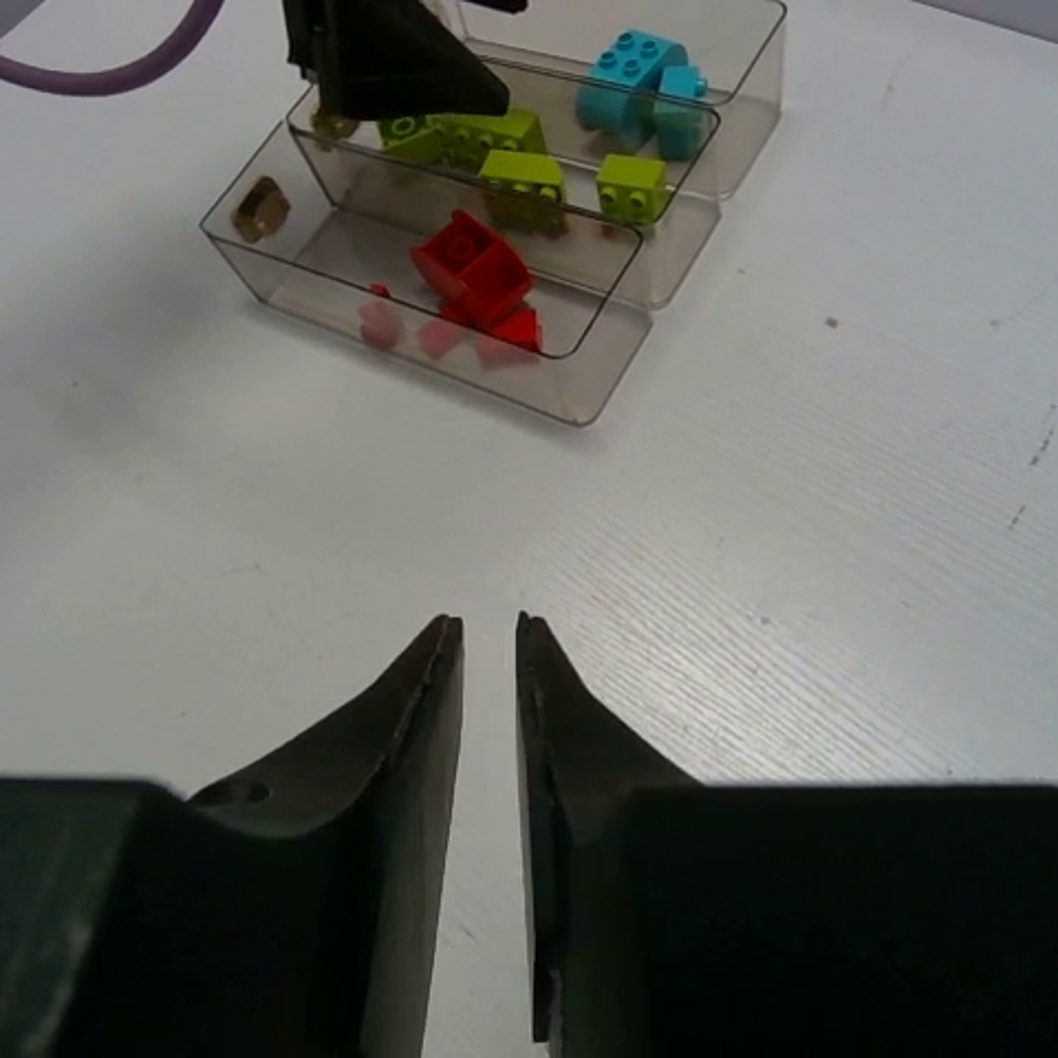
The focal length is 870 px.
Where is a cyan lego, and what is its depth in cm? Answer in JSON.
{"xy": [679, 126], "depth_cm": 46.3}
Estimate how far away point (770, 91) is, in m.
0.45
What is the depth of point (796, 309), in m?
0.43
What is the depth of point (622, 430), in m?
0.42
